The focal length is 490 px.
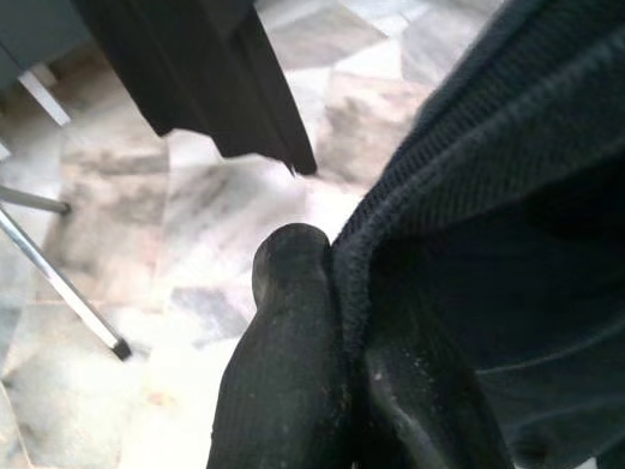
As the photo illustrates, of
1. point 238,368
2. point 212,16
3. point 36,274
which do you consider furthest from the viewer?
point 36,274

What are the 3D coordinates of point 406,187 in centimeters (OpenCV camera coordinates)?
(1.3, -0.6, 6.7)

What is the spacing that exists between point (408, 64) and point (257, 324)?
1109 millimetres

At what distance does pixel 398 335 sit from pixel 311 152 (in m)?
0.757

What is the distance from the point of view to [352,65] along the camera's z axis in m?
1.127

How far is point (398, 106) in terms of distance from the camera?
1.013 m

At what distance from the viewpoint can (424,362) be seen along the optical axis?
0.190ft

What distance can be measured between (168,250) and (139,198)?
0.179 meters

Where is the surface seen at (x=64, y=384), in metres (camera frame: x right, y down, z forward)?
(-0.436, 0.263, 0.835)

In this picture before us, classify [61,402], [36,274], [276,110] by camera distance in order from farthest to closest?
[36,274] → [61,402] → [276,110]

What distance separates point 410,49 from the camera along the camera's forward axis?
1.103 m

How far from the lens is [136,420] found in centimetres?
77.1

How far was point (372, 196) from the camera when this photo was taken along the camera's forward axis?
70 mm

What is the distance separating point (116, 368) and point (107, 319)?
106mm

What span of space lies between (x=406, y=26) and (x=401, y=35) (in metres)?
0.031

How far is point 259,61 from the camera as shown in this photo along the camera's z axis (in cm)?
60.1

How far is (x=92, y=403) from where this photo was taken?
0.803 metres

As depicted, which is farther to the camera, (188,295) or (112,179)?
(112,179)

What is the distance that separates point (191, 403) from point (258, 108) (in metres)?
0.470

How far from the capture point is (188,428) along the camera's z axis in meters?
0.745

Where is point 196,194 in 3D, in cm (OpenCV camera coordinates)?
(-24.6, -8.4, 101.2)

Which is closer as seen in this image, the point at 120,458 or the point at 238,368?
the point at 238,368

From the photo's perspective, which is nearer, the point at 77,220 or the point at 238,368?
the point at 238,368
